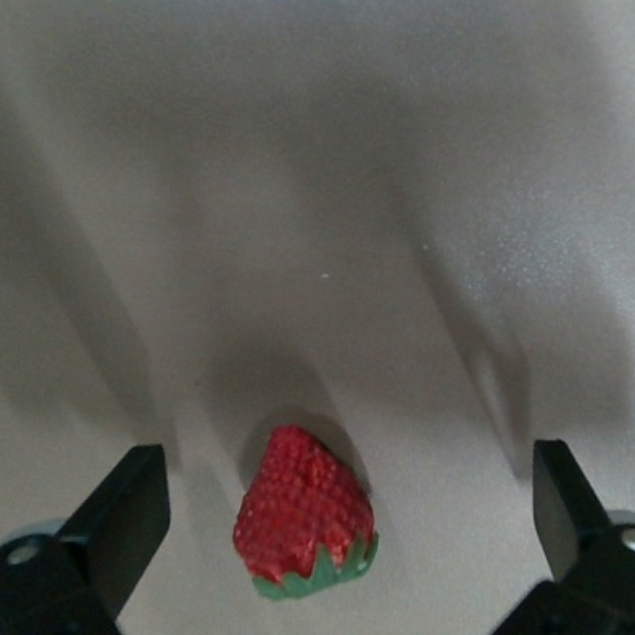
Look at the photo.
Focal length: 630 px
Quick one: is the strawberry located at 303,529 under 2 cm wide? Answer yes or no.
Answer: no
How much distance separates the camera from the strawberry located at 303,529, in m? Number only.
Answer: 0.137
